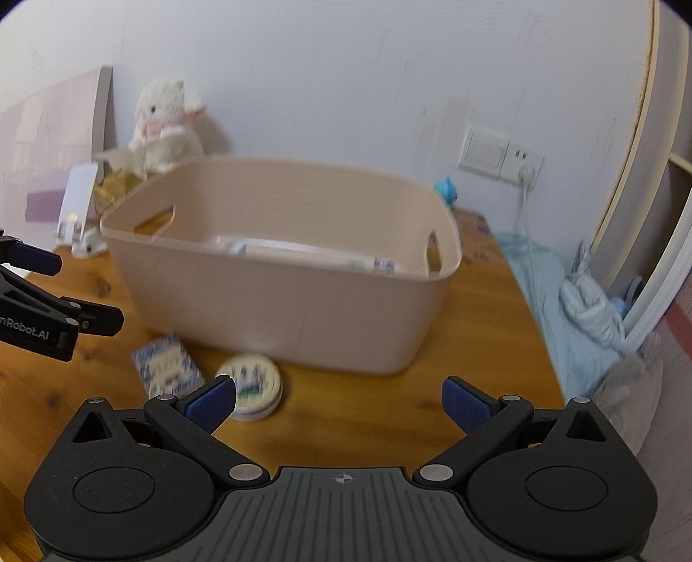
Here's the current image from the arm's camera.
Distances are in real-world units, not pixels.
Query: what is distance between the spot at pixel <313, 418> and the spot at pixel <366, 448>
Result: Approximately 2 inches
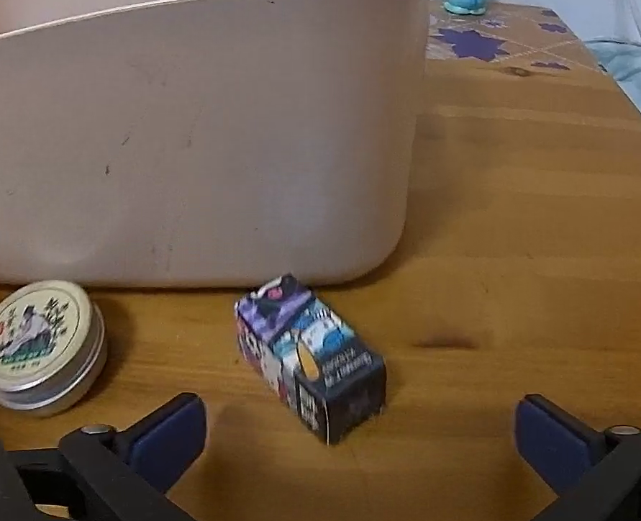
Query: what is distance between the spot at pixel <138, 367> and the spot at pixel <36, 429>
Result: Approximately 2 inches
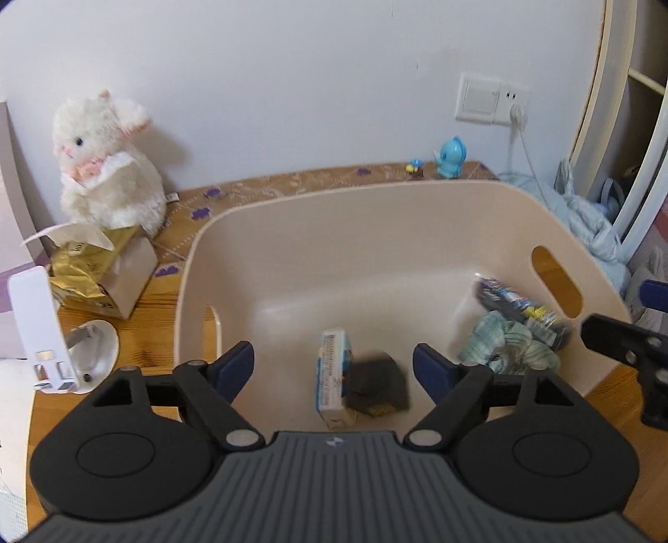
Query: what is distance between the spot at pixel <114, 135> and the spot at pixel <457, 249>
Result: Approximately 17 inches
